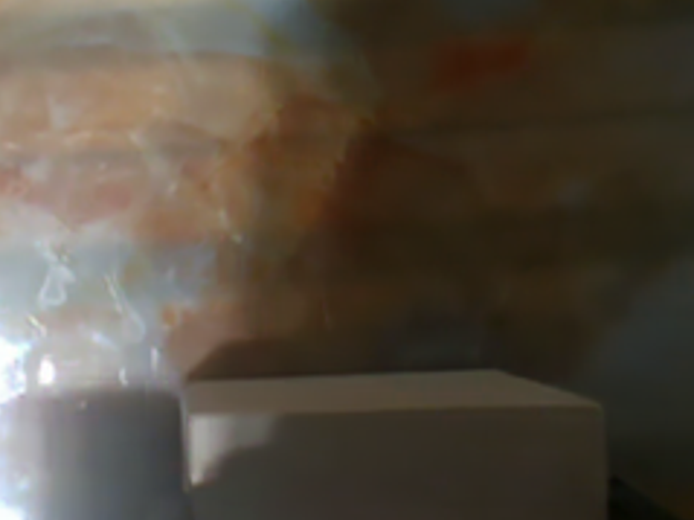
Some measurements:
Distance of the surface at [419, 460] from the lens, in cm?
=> The camera is 16.8 centimeters from the surface at [419, 460].
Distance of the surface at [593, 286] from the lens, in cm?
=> About 26.4 centimeters.
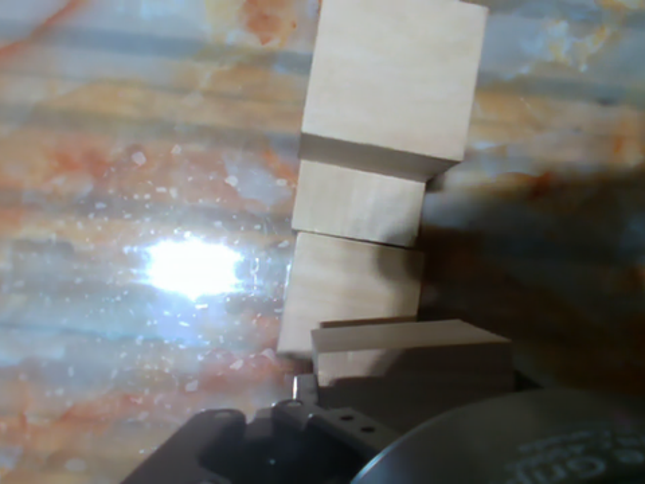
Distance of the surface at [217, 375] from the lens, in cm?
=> The camera is 32.8 centimeters from the surface at [217, 375].
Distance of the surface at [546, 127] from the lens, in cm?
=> About 34.7 centimeters.
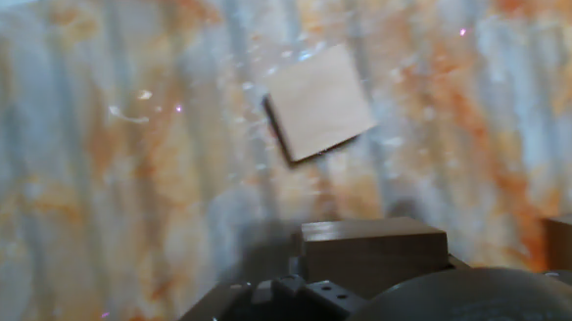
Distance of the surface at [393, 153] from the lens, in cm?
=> The camera is 34.5 centimeters from the surface at [393, 153].
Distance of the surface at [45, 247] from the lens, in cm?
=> About 34.3 centimeters.
